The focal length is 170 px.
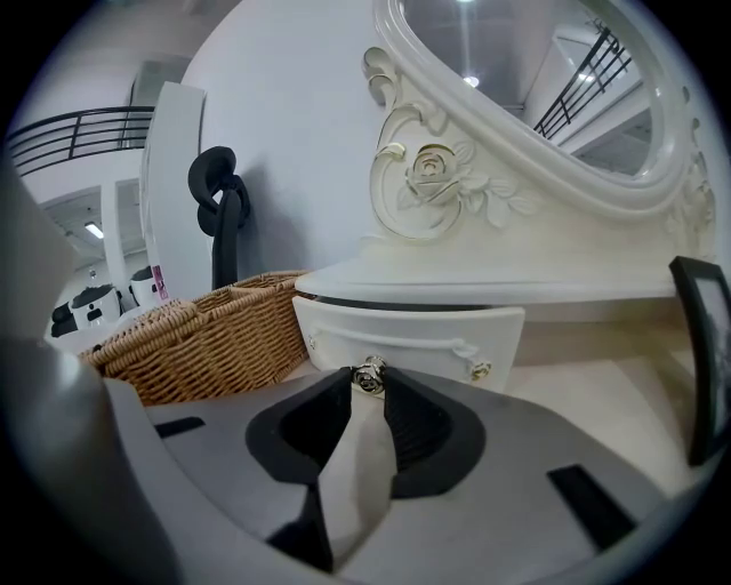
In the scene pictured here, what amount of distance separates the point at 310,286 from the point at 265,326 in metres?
0.057

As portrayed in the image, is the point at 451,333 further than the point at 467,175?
No

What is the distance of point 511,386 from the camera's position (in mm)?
109

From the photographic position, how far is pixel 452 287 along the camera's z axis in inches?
3.70

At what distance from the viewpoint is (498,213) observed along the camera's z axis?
163 mm

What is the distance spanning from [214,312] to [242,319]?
0.025 m

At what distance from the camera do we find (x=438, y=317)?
0.106 metres

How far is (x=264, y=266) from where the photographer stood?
0.455 m

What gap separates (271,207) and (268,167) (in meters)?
0.102

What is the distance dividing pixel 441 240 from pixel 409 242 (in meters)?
0.042

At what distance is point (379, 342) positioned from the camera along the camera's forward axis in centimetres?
11.9

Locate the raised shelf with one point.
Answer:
(491,280)

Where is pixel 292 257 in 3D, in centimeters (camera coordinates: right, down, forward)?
(-17.7, -7.0, 39.1)

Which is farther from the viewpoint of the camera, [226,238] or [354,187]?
[354,187]

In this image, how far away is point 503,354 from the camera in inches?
3.98

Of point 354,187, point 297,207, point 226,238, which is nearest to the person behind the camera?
point 226,238

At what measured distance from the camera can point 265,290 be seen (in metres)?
0.144

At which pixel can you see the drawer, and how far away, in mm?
(412, 334), 112 mm

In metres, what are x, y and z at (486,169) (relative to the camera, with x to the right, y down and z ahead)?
(0.136, -0.135, 0.152)
